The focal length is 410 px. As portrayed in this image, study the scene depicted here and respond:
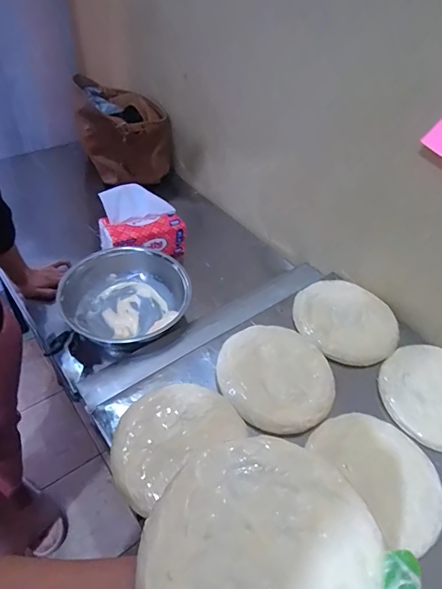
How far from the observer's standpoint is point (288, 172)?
1.094m

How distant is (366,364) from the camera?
76.0cm

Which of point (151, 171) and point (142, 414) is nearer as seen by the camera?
point (142, 414)

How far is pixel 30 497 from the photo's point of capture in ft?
4.030

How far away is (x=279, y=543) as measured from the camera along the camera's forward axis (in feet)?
1.089

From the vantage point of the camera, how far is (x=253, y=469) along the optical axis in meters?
0.369

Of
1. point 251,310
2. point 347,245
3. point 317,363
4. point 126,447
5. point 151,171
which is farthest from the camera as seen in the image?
point 151,171

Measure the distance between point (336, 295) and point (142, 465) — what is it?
0.506 meters

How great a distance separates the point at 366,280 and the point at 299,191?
30.8 centimetres

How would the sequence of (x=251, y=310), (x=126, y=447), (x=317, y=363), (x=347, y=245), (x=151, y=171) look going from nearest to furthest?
(x=126, y=447) → (x=317, y=363) → (x=251, y=310) → (x=347, y=245) → (x=151, y=171)

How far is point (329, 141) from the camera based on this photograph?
0.976 meters

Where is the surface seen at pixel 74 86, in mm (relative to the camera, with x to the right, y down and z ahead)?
(-435, -619, 1210)

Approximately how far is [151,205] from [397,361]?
65.2 cm

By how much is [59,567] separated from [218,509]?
14.7 cm

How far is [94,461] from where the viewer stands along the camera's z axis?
1.348 metres

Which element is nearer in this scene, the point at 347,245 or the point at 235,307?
the point at 235,307

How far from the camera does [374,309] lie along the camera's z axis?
827mm

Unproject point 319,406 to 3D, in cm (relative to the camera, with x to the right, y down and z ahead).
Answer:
(16.4, 18.7, 68.0)

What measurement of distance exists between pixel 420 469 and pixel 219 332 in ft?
1.308

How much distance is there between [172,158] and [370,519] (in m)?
1.153

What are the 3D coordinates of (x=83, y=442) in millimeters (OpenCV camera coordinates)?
(-464, 501, 1376)

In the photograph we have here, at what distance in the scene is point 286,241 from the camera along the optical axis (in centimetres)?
111.5

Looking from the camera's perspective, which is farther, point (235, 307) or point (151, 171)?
point (151, 171)
